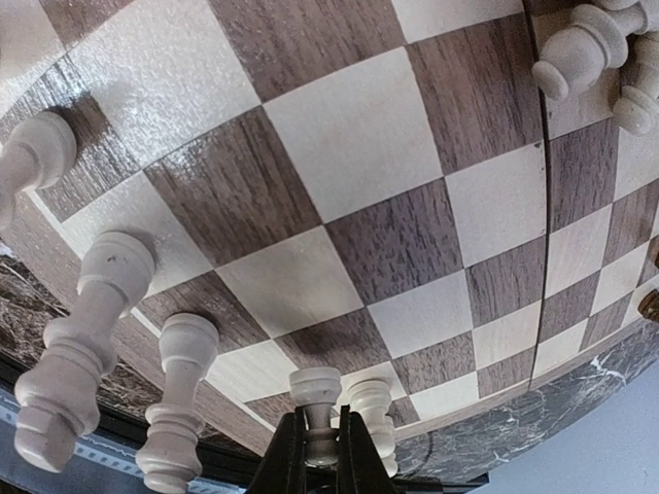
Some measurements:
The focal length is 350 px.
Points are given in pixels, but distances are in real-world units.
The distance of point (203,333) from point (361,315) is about 2 in.
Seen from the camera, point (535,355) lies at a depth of 5 in.
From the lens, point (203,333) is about 4 in away.
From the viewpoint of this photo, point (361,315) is 4 in away.
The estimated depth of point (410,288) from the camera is 4 in.
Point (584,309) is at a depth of 5 in.
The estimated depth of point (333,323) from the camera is 4 in.
